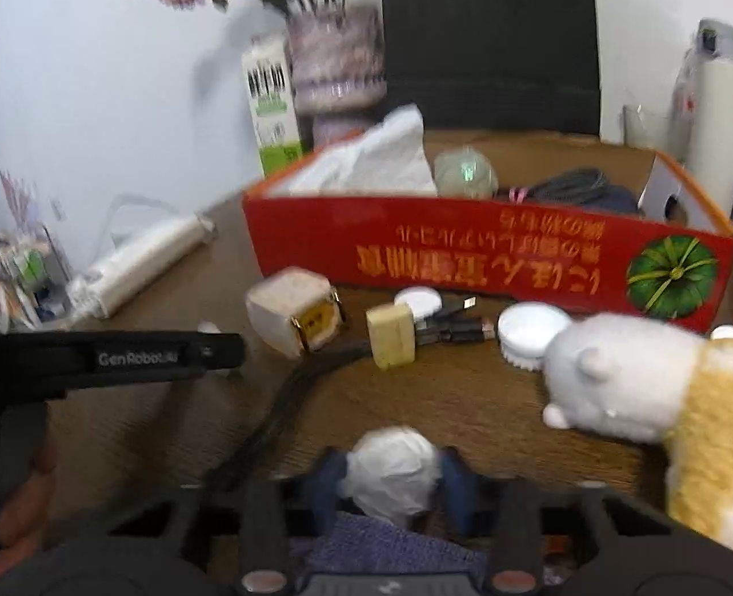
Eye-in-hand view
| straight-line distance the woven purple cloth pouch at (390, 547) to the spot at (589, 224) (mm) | 188 |
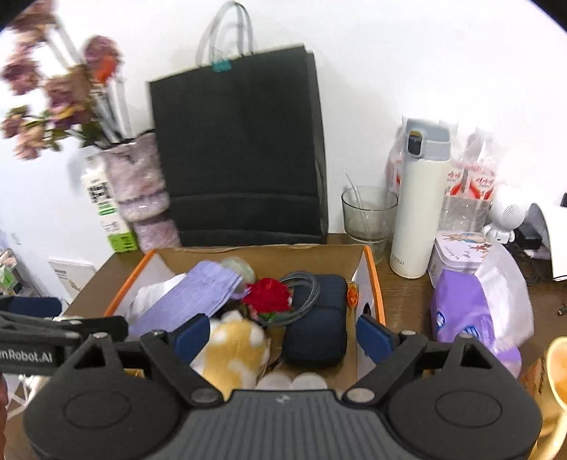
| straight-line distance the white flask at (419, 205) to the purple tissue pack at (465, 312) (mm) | 148 |
